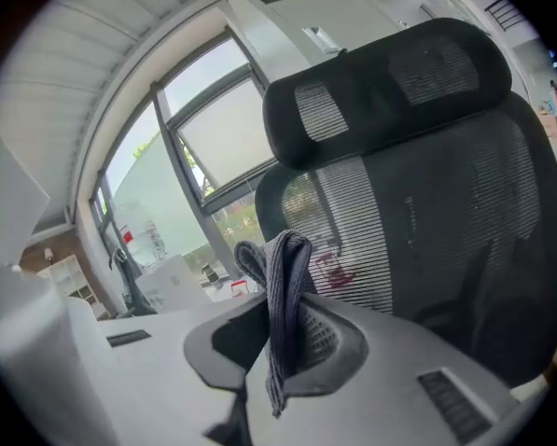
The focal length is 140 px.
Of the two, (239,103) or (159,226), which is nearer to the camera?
(239,103)

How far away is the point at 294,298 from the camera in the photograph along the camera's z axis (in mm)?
88

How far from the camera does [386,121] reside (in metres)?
0.14

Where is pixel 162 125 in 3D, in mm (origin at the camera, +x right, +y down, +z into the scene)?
(-1056, -888, 929)

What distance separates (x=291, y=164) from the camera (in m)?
0.19

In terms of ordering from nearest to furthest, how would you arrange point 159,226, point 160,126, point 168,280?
point 168,280
point 160,126
point 159,226

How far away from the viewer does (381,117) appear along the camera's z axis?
144 millimetres

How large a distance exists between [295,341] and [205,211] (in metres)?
1.24

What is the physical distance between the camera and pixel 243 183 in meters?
1.01

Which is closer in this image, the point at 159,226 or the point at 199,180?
the point at 199,180

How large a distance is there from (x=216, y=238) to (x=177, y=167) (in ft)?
2.32

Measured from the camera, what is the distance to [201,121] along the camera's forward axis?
1.02 meters

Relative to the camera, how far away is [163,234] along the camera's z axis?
1.36m

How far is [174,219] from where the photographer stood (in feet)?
4.20

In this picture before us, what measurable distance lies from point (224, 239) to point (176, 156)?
33.75 inches

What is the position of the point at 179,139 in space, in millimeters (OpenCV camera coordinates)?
(-904, -762, 1035)

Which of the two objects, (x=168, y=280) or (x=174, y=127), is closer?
(x=168, y=280)

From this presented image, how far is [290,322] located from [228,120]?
1376 millimetres

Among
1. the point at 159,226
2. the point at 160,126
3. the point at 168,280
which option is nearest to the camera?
the point at 168,280

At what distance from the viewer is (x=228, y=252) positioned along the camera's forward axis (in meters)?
1.23

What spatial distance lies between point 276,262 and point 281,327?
46 millimetres

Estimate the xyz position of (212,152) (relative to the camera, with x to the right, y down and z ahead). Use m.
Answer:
(-0.584, -0.621, 1.113)

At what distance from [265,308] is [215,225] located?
1.24m
